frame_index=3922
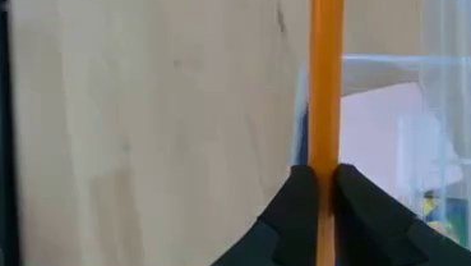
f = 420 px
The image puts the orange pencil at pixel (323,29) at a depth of 86 millimeters.
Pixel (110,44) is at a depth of 356 millimeters.
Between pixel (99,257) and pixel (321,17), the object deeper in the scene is pixel (99,257).
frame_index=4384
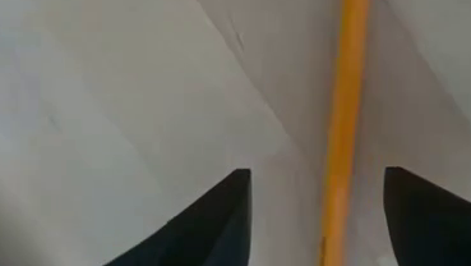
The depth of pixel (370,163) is 128 millimeters.
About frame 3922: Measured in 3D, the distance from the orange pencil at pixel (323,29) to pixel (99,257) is 278 millimeters.
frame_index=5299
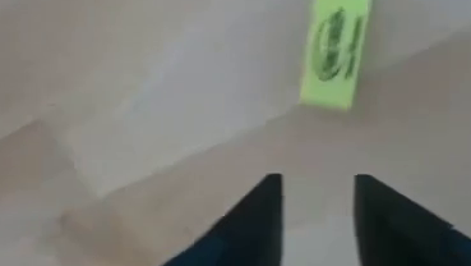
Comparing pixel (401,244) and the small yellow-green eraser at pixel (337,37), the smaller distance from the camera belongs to pixel (401,244).
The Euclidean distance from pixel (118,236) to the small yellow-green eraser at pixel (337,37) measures 149 millimeters.
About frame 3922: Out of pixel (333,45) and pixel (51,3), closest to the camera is pixel (333,45).
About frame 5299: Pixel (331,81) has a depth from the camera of 164 millimeters.
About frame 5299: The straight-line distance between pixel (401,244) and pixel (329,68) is 102 millimeters.
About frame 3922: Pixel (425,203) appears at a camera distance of 233 millimeters.
